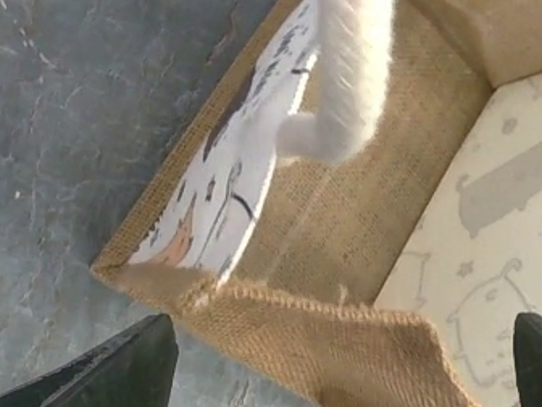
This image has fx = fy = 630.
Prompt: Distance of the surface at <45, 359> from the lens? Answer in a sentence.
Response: Looking through the camera, the surface at <45, 359> is about 27.9 cm away.

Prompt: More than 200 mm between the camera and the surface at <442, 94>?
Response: yep

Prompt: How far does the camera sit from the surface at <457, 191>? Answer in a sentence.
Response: From the lens, the surface at <457, 191> is about 32.4 cm away.

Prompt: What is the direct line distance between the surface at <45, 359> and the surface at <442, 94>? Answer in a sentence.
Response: A string stretched from the surface at <45, 359> to the surface at <442, 94> would measure 23.9 cm.

